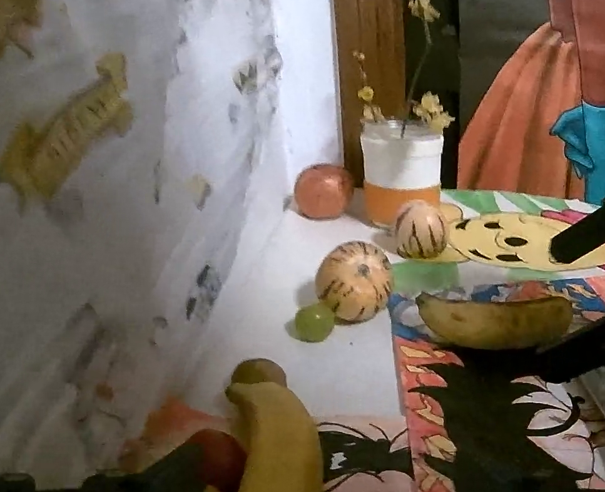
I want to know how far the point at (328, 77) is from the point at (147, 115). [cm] approximately 38.8 centimetres
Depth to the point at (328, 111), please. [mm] approximately 533 millimetres
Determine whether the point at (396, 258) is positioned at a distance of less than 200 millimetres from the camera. no
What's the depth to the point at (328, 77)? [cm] approximately 51.9 centimetres
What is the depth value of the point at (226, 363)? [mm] approximately 272 millimetres
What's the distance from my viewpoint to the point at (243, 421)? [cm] approximately 19.8 centimetres
